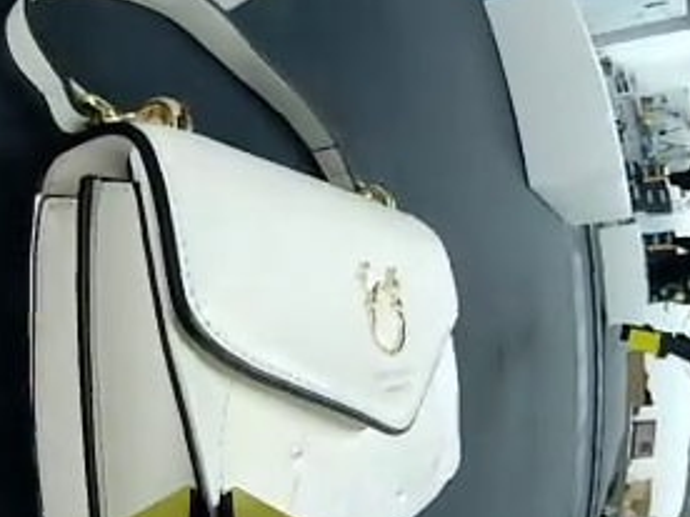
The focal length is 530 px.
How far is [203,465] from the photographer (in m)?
0.105

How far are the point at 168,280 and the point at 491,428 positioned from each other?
44.5cm

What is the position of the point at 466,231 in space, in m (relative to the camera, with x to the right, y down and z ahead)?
(0.112, -0.026, 0.477)

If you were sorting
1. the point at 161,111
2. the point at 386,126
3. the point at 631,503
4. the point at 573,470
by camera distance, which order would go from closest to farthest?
the point at 161,111
the point at 386,126
the point at 573,470
the point at 631,503

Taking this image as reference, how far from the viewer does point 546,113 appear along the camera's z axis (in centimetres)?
71.4

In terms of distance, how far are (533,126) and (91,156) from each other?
712 millimetres

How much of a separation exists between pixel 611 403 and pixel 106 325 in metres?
1.777

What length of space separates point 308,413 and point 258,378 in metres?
0.031

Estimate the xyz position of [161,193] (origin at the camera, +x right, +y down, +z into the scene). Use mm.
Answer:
(-40, -15, 110)

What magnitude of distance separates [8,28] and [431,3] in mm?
497

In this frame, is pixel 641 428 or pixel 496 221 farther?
pixel 641 428

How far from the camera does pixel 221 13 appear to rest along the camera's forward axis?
218mm

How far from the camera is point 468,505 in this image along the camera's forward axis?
0.426 meters

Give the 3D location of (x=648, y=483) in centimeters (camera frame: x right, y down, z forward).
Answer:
(291.3, 186.9, 394.7)

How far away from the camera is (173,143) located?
11.9 centimetres

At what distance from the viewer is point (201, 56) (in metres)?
0.222

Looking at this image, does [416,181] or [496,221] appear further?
[496,221]

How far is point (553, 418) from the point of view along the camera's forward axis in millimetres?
738

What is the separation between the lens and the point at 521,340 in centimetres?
60.0

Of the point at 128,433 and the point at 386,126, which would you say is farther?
the point at 386,126

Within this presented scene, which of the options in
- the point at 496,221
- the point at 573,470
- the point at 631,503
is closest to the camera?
the point at 496,221

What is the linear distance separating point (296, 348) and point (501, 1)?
814 mm

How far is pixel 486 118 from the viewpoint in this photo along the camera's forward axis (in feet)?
2.009
